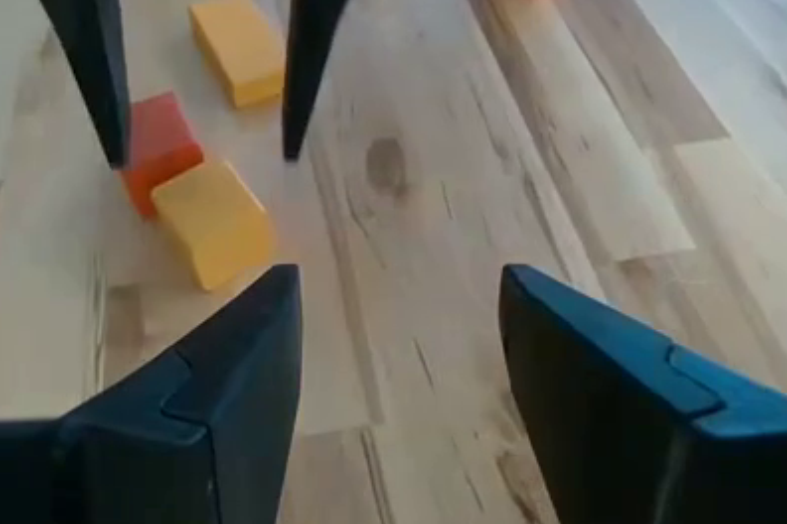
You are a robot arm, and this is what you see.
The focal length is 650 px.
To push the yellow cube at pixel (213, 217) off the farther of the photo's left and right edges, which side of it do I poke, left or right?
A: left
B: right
A
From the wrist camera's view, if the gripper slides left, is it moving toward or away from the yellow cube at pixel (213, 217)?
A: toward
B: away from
A
